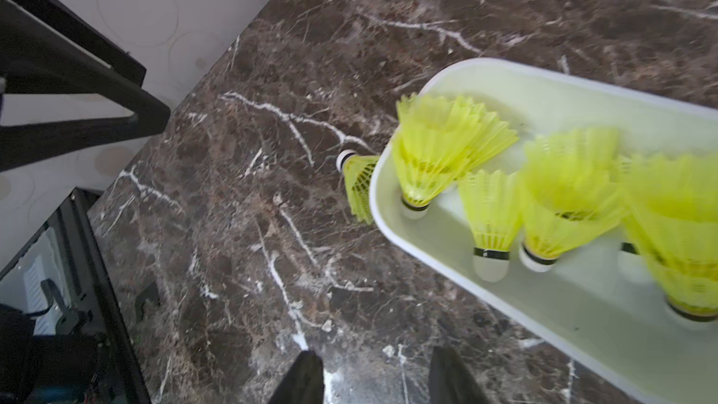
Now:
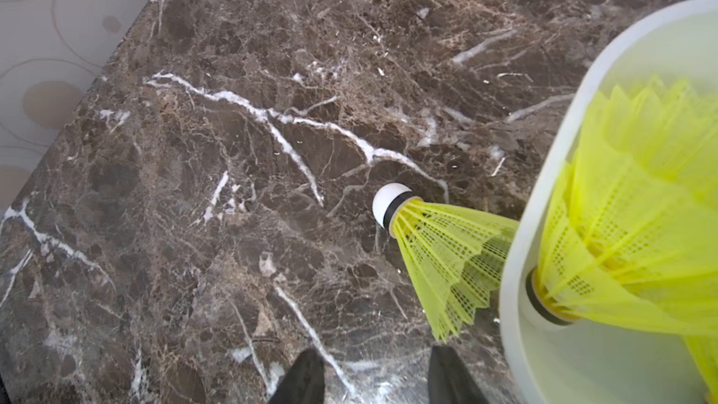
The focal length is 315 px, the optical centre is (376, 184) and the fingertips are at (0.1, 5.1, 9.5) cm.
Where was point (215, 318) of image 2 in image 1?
[243, 228]
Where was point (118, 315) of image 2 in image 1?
[185, 230]
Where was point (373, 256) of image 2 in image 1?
[336, 192]
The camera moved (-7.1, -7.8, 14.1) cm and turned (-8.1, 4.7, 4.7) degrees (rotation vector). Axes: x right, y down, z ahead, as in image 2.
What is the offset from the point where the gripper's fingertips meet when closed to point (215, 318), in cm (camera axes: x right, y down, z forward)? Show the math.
Same point in image 1: (243, 228)
Lens distortion: small
Corrected for the turn = (243, 228) rotated by (8.1, -4.7, -4.7) degrees = (216, 196)
Disparity in y = 196 − 318 = -122 px
Pixels from centre = 196 − 184 = 12 px
Depth = (focal length × move down − pixels from centre × move ahead) ÷ disparity = (315 × (-7.8) − 12 × 14.1) ÷ (-122) = (-2457 − 169.2) ÷ (-122) = -2626.2 ÷ (-122) = 21.5 cm
Right of the camera ≈ -11.0 cm
Down from the camera ≈ 8.6 cm
From the fingertips = (right, down, depth) − fingertips = (-11.0, 8.6, 21.5) − (0.1, 5.1, 9.5) = (-11.1, 3.5, 12.0) cm
Between the fingers? no
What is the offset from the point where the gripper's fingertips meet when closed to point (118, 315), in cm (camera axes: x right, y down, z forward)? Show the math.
Same point in image 1: (185, 230)
Lens distortion: small
Corrected for the turn = (185, 230) rotated by (8.1, -4.7, -4.7) degrees = (154, 204)
Disparity in y = 204 − 315 = -111 px
Pixels from centre = 204 − 184 = 20 px
Depth = (focal length × move down − pixels from centre × move ahead) ÷ disparity = (315 × (-7.8) − 20 × 14.1) ÷ (-111) = (-2457 − 282) ÷ (-111) = -2739 ÷ (-111) = 24.7 cm
Right of the camera ≈ -20.4 cm
Down from the camera ≈ 9.6 cm
From the fingertips = (right, down, depth) − fingertips = (-20.4, 9.6, 24.7) − (0.1, 5.1, 9.5) = (-20.5, 4.5, 15.2) cm
Between the fingers? no
